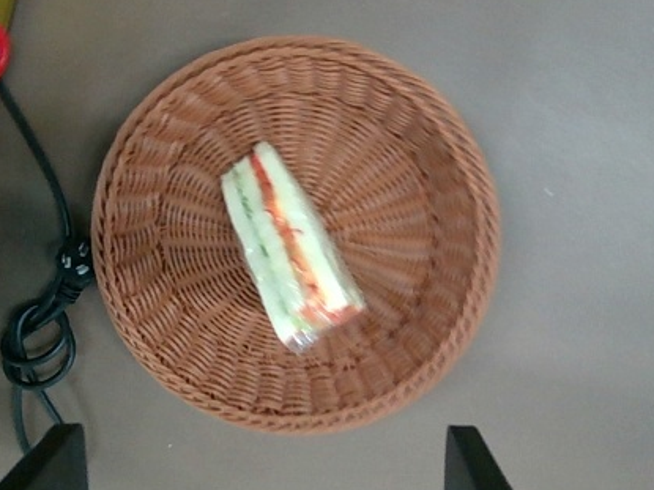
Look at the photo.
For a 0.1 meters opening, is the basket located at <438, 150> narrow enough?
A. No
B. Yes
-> A
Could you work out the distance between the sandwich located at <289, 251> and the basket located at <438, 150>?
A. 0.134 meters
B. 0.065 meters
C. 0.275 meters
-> A
